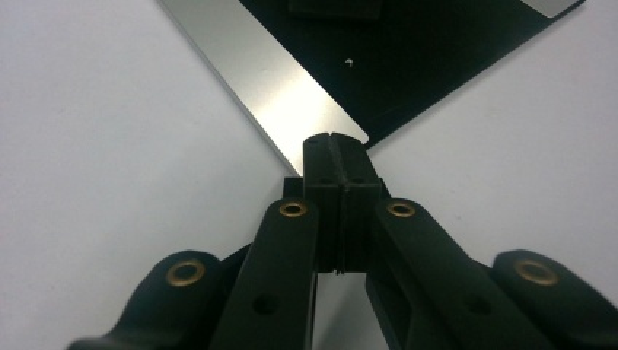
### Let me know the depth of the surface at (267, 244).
6.4 cm

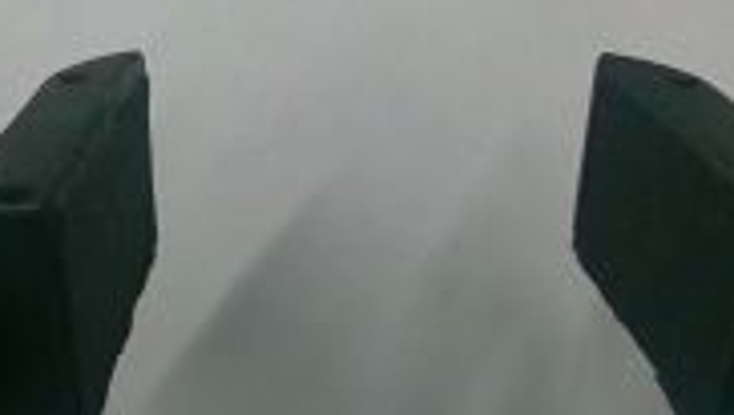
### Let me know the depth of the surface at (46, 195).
7.0 cm

